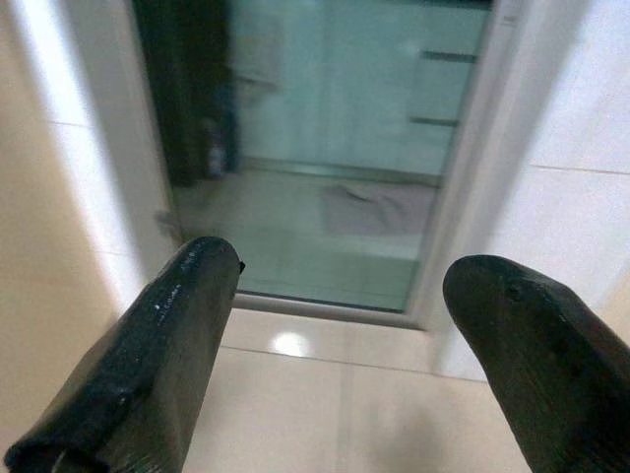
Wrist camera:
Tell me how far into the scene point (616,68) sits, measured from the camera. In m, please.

0.422

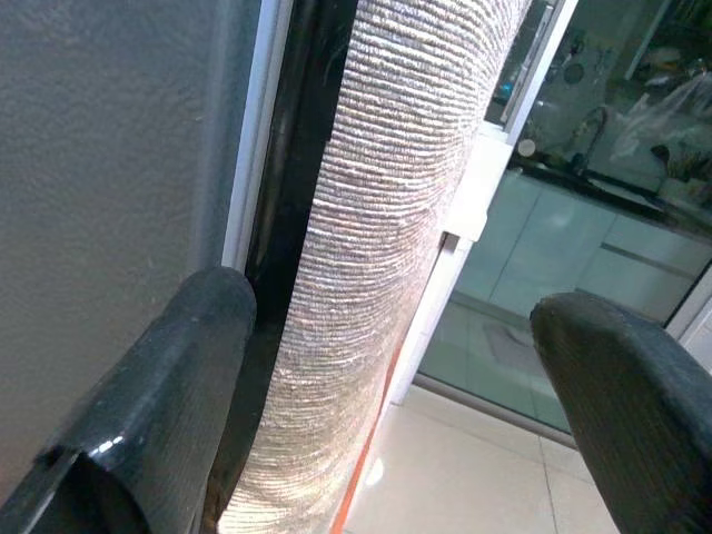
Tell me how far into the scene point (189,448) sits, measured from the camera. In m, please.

0.067

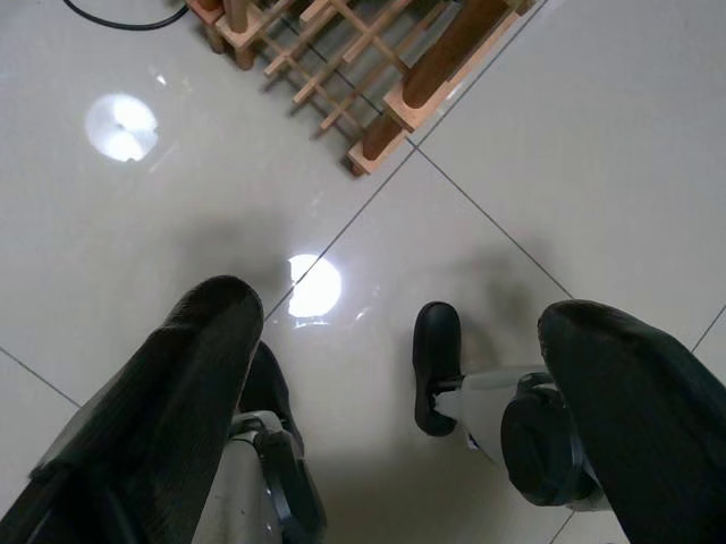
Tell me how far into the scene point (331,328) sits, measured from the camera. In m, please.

0.661

